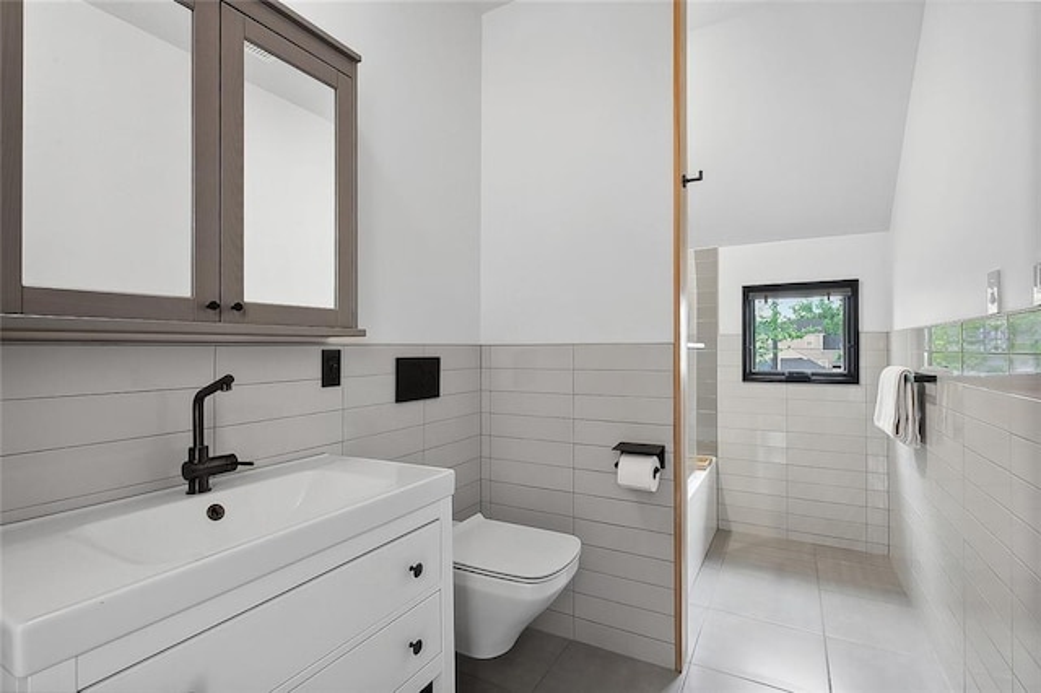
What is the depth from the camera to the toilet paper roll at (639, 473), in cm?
193.6
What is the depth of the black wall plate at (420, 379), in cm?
198.4
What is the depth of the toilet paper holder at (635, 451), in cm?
198.4
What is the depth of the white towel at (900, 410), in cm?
221.3
